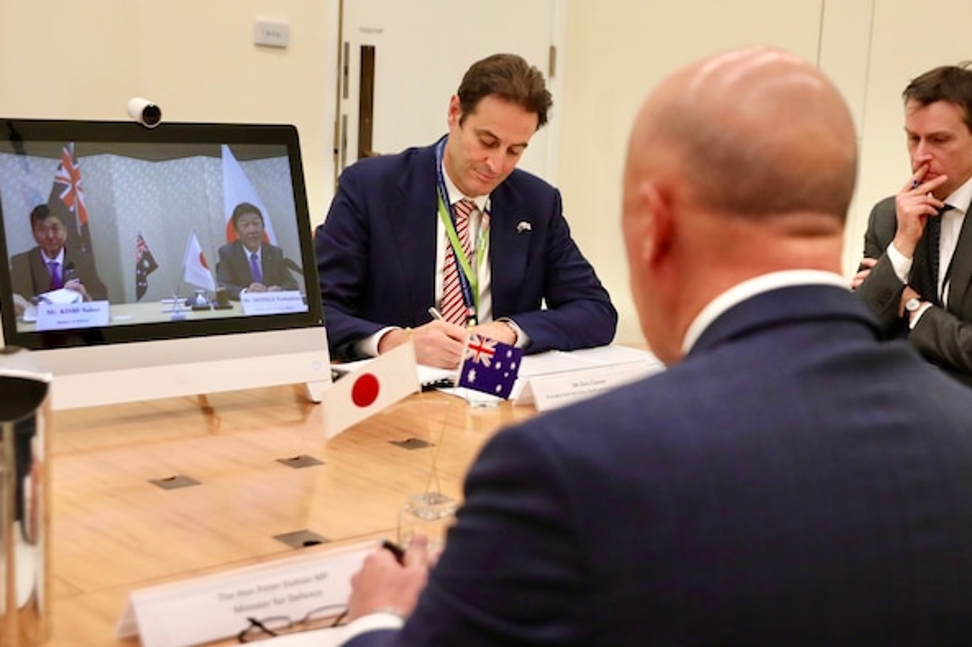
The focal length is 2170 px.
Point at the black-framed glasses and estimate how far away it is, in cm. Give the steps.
Pixel: (291, 624)
Edge pixels: (238, 636), (345, 613)
Span in the image = sqrt((345 - 238)**2 + (636 - 613)**2) = 109 px
Physical span ~ 11.1 cm
Depth = focal length * physical span / span in the image = 2170 * 11.1 / 109 = 221.0 cm
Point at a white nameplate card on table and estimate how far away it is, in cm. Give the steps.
Pixel: (238, 598)
Edge pixels: (117, 631), (370, 549)
Span in the image = sqrt((370 - 117)**2 + (631 - 549)**2) = 266 px
Physical span ~ 26.7 cm
Depth = focal length * physical span / span in the image = 2170 * 26.7 / 266 = 217.8 cm
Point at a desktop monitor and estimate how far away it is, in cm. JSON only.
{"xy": [153, 256], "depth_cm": 282.6}
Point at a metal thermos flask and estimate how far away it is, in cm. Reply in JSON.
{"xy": [4, 501], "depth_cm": 210.0}
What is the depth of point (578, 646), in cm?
172.4
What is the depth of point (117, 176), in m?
2.79
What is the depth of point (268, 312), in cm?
296.5
